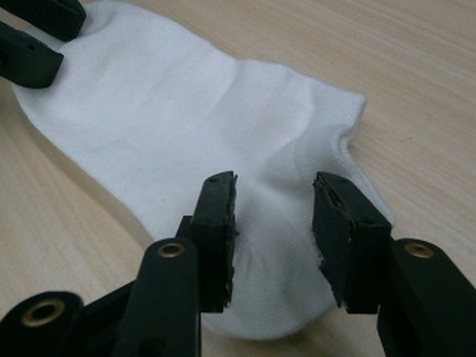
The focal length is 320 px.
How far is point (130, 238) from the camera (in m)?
0.115
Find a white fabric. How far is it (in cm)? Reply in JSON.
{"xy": [164, 113], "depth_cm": 13.3}
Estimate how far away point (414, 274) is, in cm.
6.0
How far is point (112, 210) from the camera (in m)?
0.121
